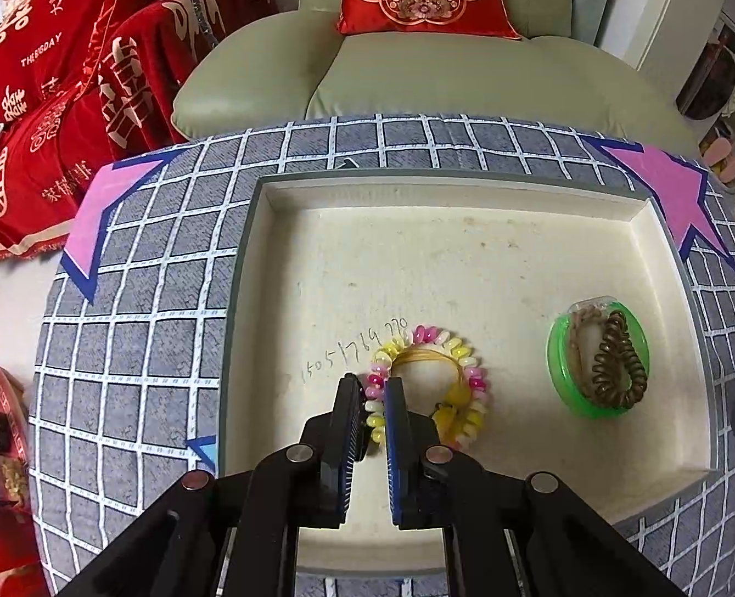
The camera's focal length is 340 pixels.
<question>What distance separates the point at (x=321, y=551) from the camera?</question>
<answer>The depth is 13.4 cm.</answer>
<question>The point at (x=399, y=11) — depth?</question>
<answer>Approximately 52.8 cm.</answer>
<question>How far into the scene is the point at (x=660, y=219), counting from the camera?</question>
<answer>Roughly 18.0 cm from the viewpoint.</answer>
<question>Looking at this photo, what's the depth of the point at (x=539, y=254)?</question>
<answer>It's 20.1 cm away.</answer>
